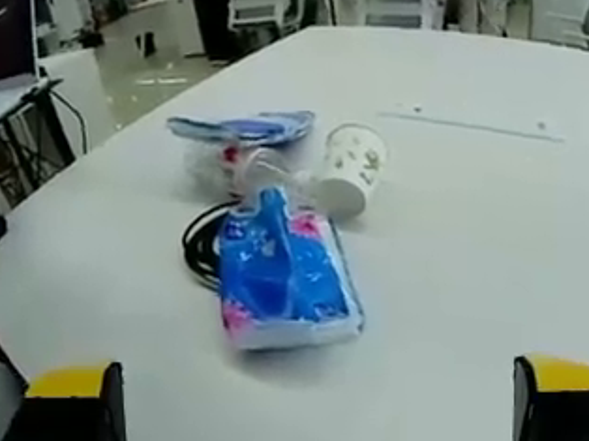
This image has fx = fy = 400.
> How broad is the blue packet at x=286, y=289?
9.9 centimetres
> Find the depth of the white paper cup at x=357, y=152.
39.1 centimetres
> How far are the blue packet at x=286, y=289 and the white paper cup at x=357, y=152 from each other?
16.8 centimetres
